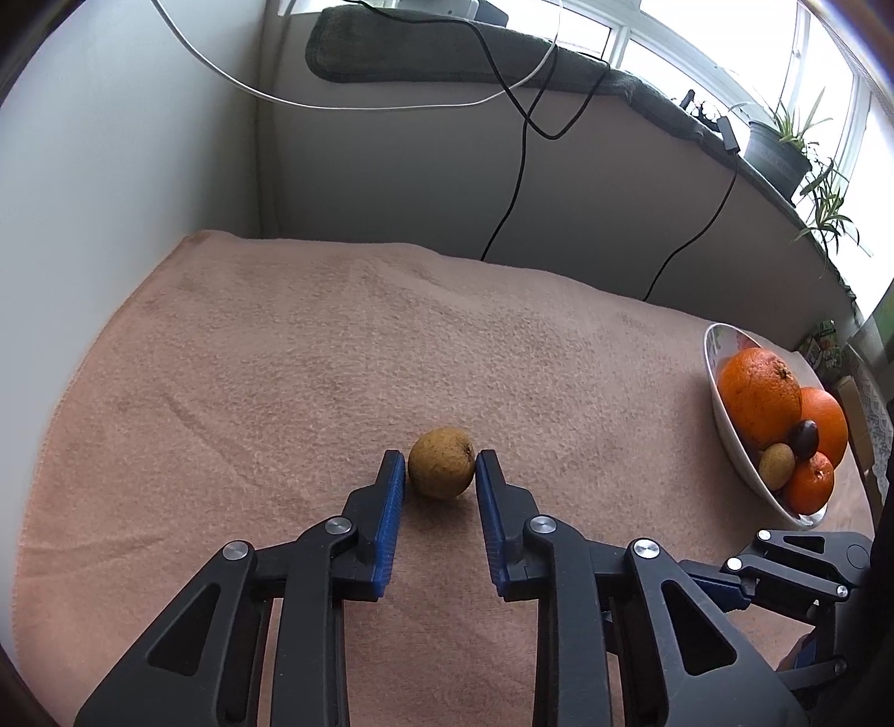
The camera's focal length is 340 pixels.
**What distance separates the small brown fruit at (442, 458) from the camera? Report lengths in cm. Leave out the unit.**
11.1

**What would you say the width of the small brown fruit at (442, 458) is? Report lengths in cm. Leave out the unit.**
2.3

